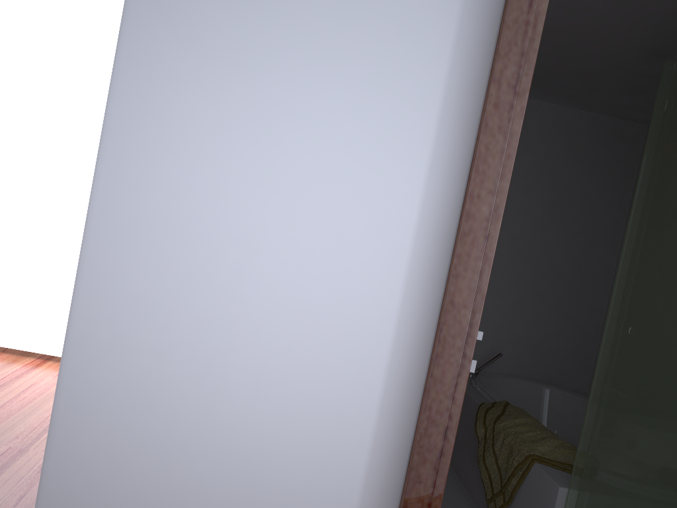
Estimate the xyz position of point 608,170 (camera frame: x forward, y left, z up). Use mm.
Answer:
(3969, -1828, 566)

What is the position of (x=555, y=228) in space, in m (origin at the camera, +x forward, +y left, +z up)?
(3.97, -1.47, 0.17)

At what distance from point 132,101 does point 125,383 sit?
1.85ft

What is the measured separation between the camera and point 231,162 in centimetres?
118

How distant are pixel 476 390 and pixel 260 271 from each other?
8.50 ft

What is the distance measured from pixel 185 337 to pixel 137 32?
2.00 ft

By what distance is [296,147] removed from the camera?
1185 millimetres

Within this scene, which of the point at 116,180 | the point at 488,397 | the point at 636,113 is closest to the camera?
the point at 116,180

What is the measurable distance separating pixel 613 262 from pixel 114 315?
368 centimetres

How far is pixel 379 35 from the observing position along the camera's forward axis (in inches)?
46.5

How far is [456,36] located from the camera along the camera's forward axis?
47.0 inches

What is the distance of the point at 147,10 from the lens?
1.14 m

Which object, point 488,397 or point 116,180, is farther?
point 488,397

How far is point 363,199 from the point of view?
47.3 inches

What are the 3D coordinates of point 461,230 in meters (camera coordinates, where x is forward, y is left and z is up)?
(1.17, -0.25, 0.05)

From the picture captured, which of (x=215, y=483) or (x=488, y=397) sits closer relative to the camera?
(x=215, y=483)

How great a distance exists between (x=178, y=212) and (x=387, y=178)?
428 mm

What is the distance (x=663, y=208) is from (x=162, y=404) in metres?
1.75

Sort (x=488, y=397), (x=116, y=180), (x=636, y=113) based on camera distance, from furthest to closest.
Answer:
1. (x=636, y=113)
2. (x=488, y=397)
3. (x=116, y=180)

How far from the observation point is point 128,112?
115 centimetres

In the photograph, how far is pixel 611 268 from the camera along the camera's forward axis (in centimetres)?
402

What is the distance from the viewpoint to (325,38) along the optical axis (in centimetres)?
117

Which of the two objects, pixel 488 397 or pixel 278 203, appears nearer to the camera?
pixel 278 203
